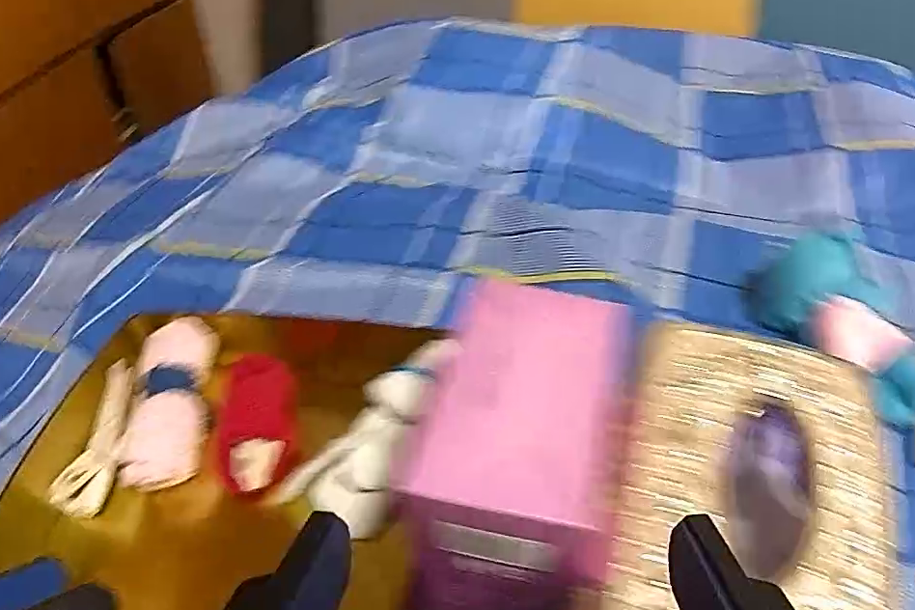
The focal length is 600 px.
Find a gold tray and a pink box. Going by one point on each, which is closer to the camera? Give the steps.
Gold tray: at (195, 558), depth ≈ 28.9 cm
Pink box: at (523, 432), depth ≈ 18.4 cm
Compare the depths: 18.4 < 28.9
Answer: pink box
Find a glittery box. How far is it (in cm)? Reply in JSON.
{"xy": [764, 490], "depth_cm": 19.5}
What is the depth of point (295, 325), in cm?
35.6
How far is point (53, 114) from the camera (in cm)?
83.9
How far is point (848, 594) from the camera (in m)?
0.164
